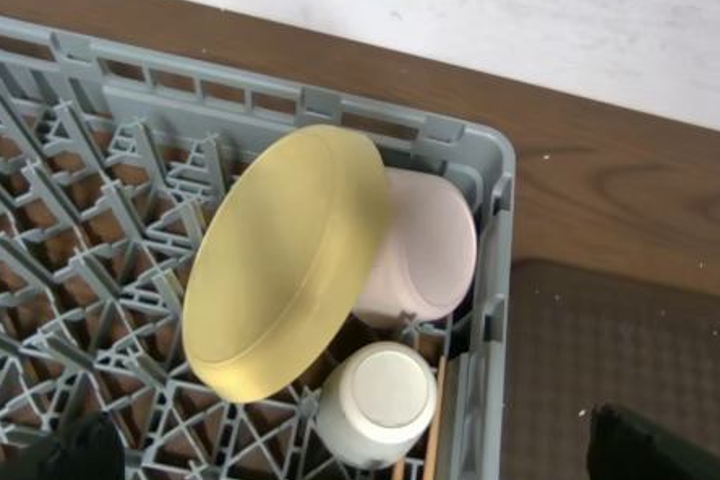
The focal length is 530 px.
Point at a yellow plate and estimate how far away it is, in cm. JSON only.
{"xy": [282, 257], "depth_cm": 28.7}
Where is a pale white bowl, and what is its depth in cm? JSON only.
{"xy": [425, 245], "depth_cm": 34.5}
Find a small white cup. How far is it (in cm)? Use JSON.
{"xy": [381, 398], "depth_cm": 29.7}
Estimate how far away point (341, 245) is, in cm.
25.9
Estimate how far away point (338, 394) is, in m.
0.301
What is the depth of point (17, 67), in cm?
42.9
